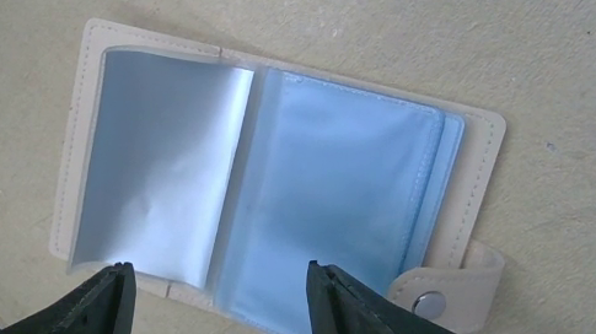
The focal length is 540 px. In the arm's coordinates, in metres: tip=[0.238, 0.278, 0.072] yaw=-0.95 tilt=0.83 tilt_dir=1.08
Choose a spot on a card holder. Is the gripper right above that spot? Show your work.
Card holder: at (252, 165)
Where the gripper would land: (286, 217)
Gap right in the picture ≈ -0.014 m
Gap up in the picture ≈ 0.018 m
Picture right, in the arm's axes = (cos(yaw), sin(yaw)) = (cos(-0.95), sin(-0.95)) = (0.582, -0.813)
Picture up, in the arm's axes = (-sin(yaw), cos(yaw)) = (0.813, 0.582)
Move = gap right × picture right + gap up × picture up = -0.014 × (0.582, -0.813) + 0.018 × (0.813, 0.582) = (0.006, 0.022) m
New position = tip + move = (0.238, 0.278) + (0.006, 0.022) = (0.244, 0.300) m
Distance to move = √(0.006² + 0.022²) = 0.023 m
Lined up (within 0.02 m)? 0.023 ≥ 0.02, so no
